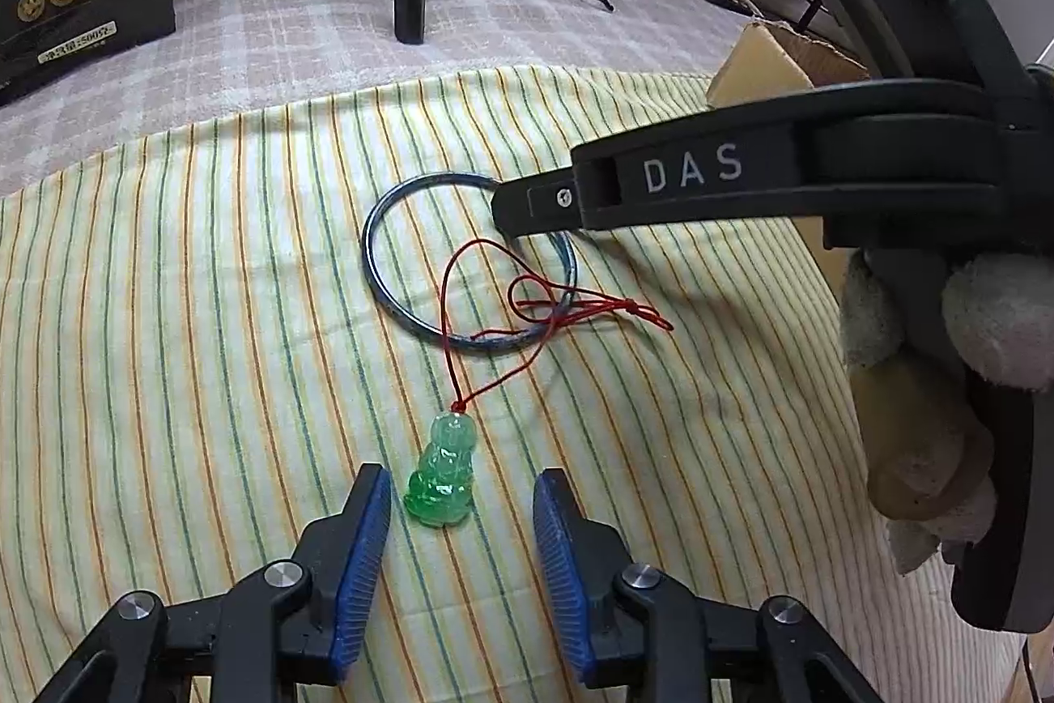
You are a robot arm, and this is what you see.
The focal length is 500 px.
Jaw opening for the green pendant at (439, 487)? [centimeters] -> 1.4cm
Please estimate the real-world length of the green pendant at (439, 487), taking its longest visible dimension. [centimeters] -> 3.0cm
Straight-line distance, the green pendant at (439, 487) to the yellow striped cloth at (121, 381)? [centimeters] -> 9.5cm
